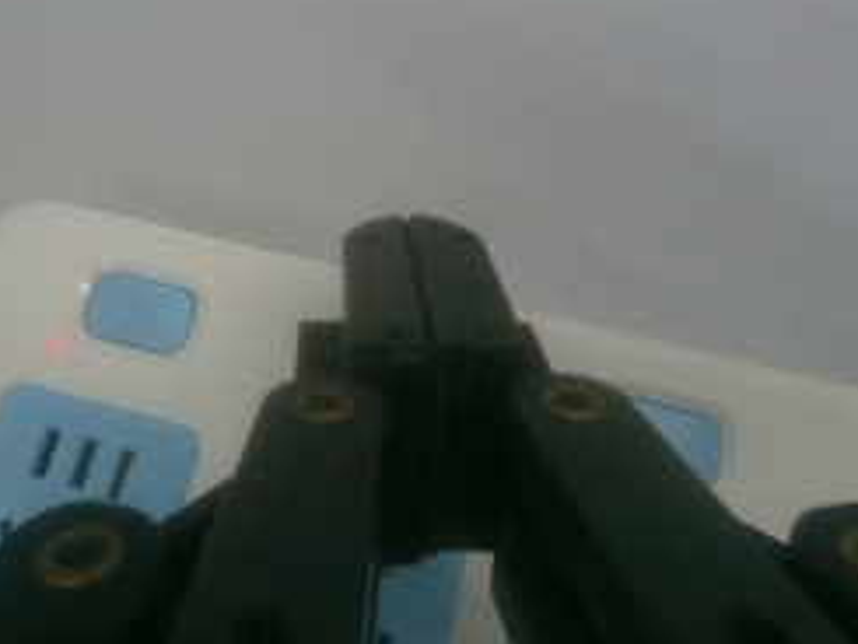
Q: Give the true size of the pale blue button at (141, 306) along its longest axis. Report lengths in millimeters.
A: 18
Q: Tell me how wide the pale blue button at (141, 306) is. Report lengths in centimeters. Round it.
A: 1
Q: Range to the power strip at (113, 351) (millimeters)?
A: 122
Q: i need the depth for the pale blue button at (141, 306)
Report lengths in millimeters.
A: 125
